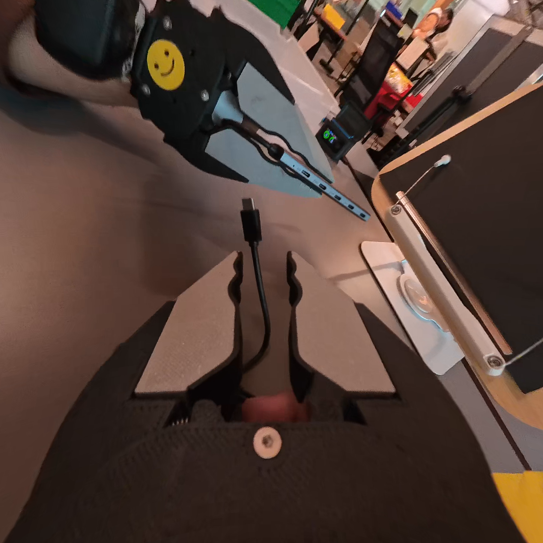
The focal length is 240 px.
<question>Depth to the lit screen @ 333,140, please. Round it.</question>
<answer>approximately 53 centimetres</answer>
<question>Depth to the spot at 251,164, please. Round it.</question>
<answer>approximately 19 centimetres</answer>
<question>Depth to the black usb-c plug @ 251,219, please. Round it.</question>
<answer>approximately 14 centimetres</answer>
<question>Depth to the hub @ 346,204, please. Round it.</question>
<answer>approximately 22 centimetres</answer>
<question>Depth to the white base plate @ 392,287, please. Round it.</question>
<answer>approximately 39 centimetres</answer>
<question>Depth to the brown table @ 72,238, please. Round it.</question>
<answer>approximately 17 centimetres</answer>
<question>How much more distant than the spot at 264,332 is the spot at 431,20? Round it.</question>
<answer>approximately 353 centimetres</answer>
<question>What's the range from the camera to the spot at 149,324? Round it.</question>
<answer>approximately 8 centimetres</answer>
